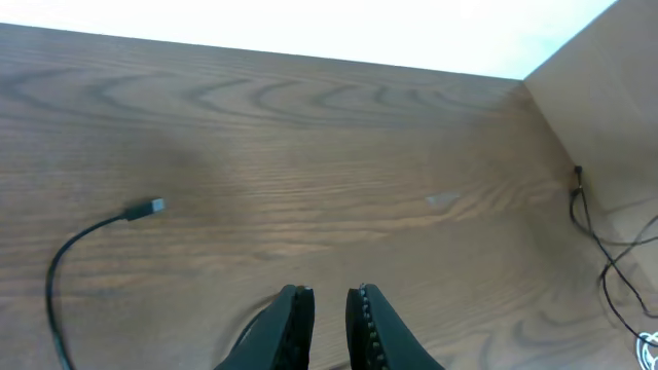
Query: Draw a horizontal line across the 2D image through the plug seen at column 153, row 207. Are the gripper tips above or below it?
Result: The gripper tips appear below the plug seen at column 153, row 207 in the 2D image.
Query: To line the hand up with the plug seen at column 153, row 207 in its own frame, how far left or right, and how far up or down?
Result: The in-plane displacement from the gripper axis to the plug seen at column 153, row 207 amounts to 0.200 m to the left and 0.114 m down.
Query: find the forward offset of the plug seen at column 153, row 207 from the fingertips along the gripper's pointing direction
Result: About 0.253 m along the axis.
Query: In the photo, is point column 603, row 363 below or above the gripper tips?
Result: Point column 603, row 363 appears below the gripper tips in the photo.
